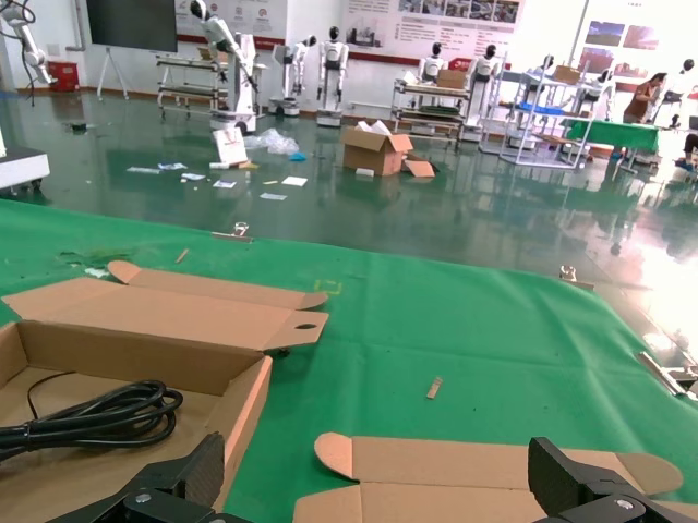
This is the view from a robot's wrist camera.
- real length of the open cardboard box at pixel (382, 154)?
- Around 0.581 m long.
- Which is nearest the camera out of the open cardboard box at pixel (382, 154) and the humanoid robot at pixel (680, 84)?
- The closer one is the open cardboard box.
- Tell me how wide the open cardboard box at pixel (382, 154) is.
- Around 0.335 m, I'd say.
